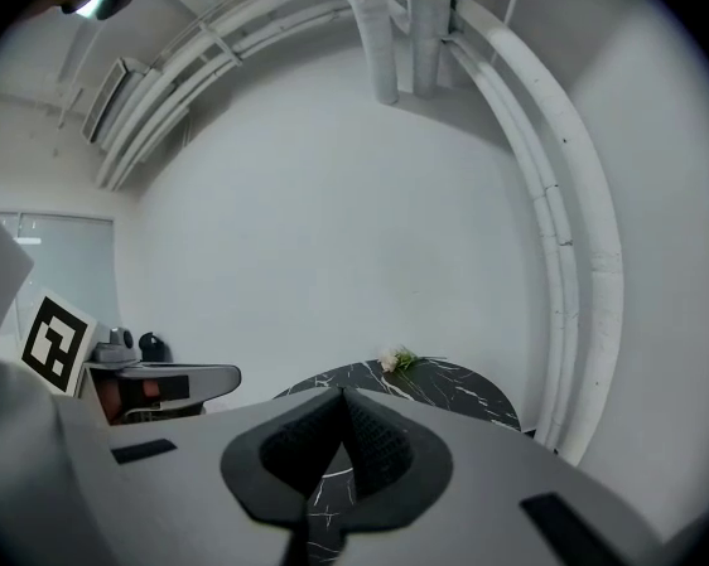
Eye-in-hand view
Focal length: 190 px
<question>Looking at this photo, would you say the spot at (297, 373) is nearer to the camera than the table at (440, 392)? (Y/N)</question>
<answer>N</answer>
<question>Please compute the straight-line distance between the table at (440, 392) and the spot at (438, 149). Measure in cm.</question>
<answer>105.5 cm</answer>
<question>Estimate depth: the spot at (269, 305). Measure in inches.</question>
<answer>40.8 in</answer>
